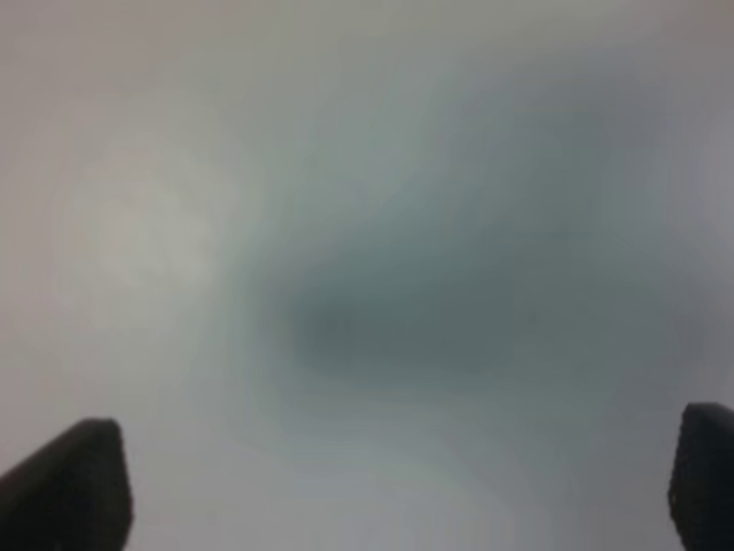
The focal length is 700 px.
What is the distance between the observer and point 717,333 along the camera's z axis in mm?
239

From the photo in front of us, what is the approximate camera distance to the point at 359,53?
219 mm

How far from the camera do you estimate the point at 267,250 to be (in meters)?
0.226

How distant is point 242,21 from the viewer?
0.707ft

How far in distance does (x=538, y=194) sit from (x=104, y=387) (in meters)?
0.154

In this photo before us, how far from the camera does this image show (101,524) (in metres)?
0.109

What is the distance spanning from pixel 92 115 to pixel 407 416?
0.457ft

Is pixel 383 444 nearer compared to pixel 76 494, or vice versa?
pixel 76 494

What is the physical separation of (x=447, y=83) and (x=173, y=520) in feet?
0.555

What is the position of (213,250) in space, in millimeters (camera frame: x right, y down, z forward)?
(-50, -8, 225)

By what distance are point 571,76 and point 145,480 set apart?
19.1 centimetres

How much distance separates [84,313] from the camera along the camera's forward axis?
8.86 inches

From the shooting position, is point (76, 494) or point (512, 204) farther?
point (512, 204)

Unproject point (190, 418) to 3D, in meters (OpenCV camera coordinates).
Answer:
(-0.059, 0.047, 0.231)

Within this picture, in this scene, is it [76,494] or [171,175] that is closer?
[76,494]

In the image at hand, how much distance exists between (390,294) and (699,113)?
0.116 meters

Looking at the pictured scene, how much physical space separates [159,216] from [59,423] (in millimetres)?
75

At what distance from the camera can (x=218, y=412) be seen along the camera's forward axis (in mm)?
232

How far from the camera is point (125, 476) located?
122mm

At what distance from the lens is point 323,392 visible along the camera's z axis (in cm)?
23.3

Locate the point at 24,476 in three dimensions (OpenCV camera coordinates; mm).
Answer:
(-47, 27, 96)
